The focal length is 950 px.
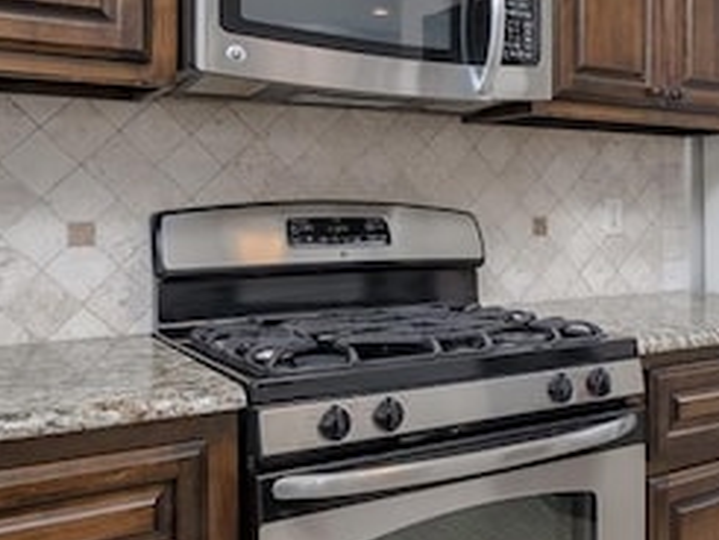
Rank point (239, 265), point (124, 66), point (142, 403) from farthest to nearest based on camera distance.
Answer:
point (239, 265), point (124, 66), point (142, 403)

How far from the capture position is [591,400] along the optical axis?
5.71 feet

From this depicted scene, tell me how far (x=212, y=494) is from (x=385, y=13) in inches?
38.7

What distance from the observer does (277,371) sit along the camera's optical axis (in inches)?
59.7

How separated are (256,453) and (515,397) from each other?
18.3 inches

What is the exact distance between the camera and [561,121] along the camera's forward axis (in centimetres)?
235

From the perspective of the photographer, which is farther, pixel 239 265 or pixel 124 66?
pixel 239 265

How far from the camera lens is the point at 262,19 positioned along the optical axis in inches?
69.5

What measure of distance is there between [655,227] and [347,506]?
1.62 metres

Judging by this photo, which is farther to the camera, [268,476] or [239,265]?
[239,265]

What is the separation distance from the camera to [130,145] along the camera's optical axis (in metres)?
2.06

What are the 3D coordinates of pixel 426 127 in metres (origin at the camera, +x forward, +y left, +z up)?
(2.36, -0.17, 0.35)

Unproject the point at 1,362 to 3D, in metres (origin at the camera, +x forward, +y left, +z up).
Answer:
(1.77, 0.61, -0.16)

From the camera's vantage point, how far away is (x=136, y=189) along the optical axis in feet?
6.77

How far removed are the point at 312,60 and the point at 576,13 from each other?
2.38 feet

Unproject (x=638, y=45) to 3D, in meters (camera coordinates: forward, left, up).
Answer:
(2.28, -0.69, 0.55)

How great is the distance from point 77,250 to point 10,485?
77 cm

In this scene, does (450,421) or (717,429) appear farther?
(717,429)

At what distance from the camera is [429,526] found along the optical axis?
1.62 meters

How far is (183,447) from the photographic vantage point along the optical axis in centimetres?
144

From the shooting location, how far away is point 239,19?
1740 millimetres

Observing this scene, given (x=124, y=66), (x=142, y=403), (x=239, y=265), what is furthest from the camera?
(x=239, y=265)

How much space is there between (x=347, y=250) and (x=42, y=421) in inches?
37.7
